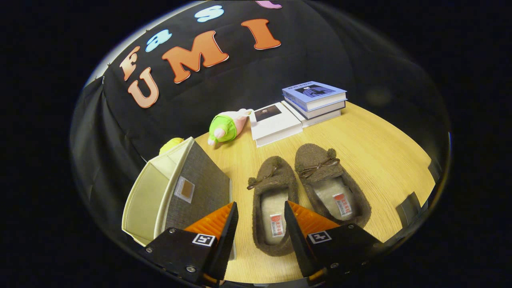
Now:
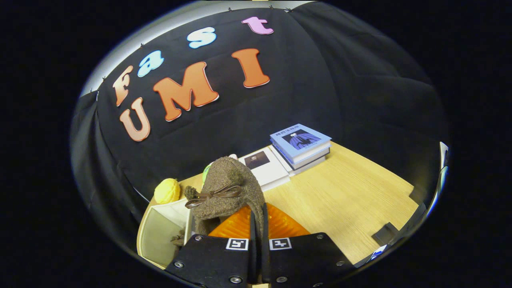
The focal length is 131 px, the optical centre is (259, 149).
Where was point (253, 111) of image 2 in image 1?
[264, 70]
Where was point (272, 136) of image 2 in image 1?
[284, 89]
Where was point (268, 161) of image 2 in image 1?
[279, 112]
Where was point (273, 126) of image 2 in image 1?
[285, 84]
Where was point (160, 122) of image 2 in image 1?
[169, 85]
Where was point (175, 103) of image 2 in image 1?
[184, 66]
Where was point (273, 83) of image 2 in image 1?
[285, 46]
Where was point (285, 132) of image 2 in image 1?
[298, 86]
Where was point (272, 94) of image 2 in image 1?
[283, 55]
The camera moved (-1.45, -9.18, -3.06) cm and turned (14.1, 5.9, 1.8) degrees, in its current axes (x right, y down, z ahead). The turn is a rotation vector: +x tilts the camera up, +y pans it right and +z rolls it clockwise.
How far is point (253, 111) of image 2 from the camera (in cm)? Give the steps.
Same point in image 1: (264, 70)
Lens distortion: too large to triangulate
Depth: about 75.8 cm
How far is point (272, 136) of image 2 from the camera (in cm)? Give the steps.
Same point in image 1: (284, 89)
Lens distortion: too large to triangulate
Depth: about 60.2 cm
